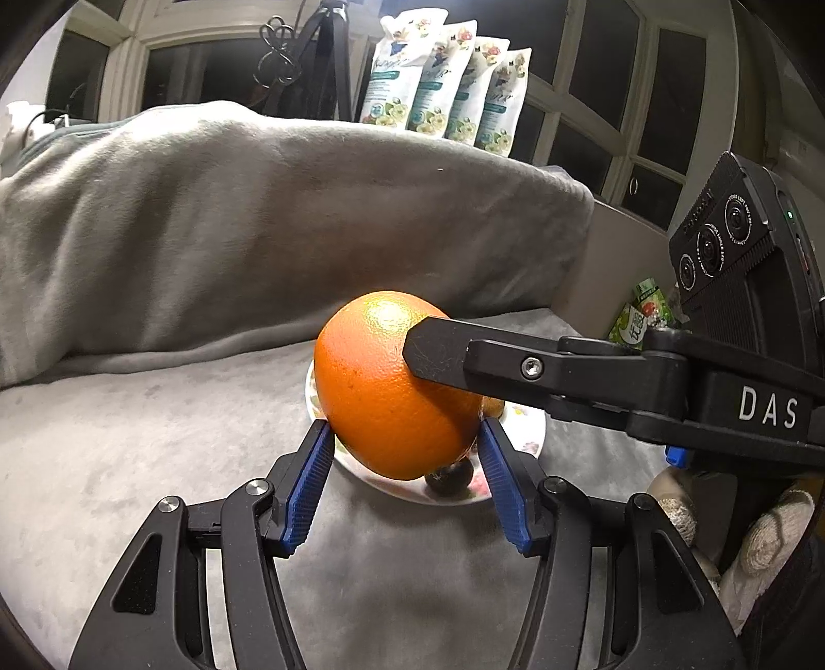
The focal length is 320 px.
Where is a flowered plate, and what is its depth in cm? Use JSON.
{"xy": [522, 424], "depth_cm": 22.2}
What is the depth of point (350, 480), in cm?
18.6
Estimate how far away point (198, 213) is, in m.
0.181
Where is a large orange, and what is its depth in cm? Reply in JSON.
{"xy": [405, 426], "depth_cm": 9.7}
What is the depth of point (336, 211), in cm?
23.1
